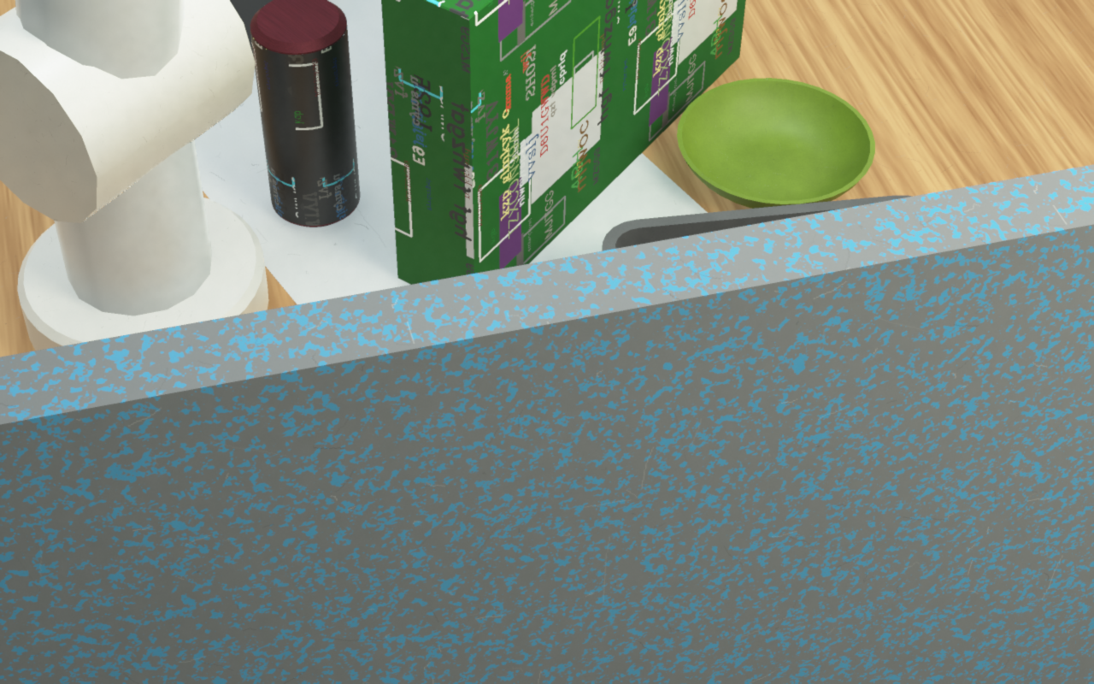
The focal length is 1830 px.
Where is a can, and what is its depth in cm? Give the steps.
Position in the image: (307, 110)
Edge pixels: (261, 116), (353, 109)
Apparent size = sqrt((353 - 261)**2 + (116 - 109)**2) = 92 px
Physical size ~ 5.2 cm
Depth = focal length * physical size / apparent size = 1830 * 5.2 / 92 = 103.4 cm
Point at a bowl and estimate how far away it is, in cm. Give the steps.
Position in the image: (775, 143)
Edge pixels: (681, 150), (872, 132)
Apparent size = sqrt((872 - 681)**2 + (150 - 132)**2) = 192 px
Physical size ~ 11.7 cm
Depth = focal length * physical size / apparent size = 1830 * 11.7 / 192 = 111.5 cm
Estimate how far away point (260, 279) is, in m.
1.01
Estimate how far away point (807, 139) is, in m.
1.14
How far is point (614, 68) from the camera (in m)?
1.05
